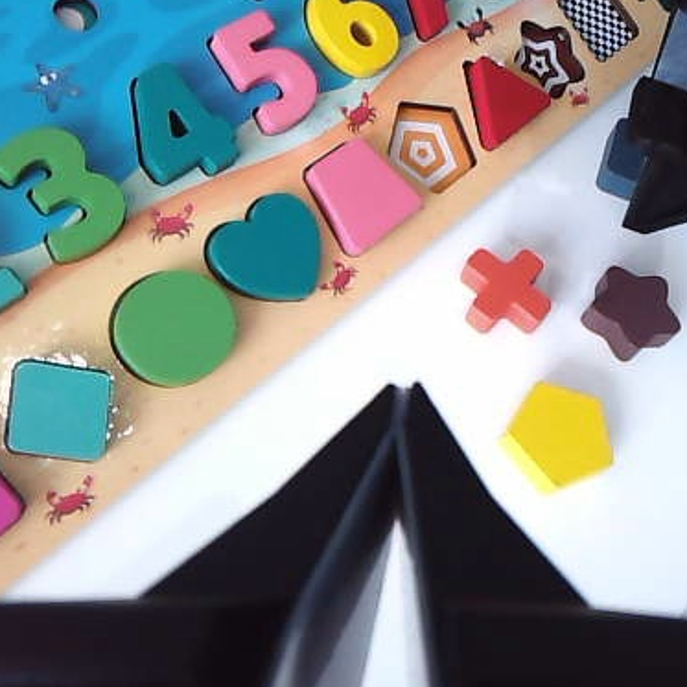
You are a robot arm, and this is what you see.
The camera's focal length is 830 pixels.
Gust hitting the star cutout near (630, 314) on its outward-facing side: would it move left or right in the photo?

left

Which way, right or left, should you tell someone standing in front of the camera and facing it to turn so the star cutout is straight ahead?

left

